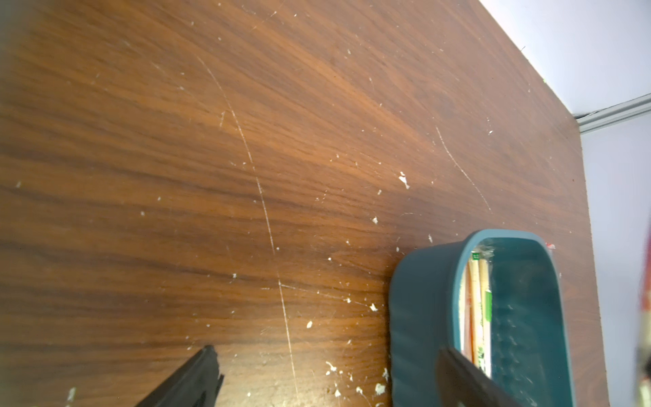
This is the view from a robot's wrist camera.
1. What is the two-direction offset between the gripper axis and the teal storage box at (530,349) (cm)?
19.8 right; 11.7 down
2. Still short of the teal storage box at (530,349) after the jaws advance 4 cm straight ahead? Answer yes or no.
Yes
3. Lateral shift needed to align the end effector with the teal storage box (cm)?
19.8 right
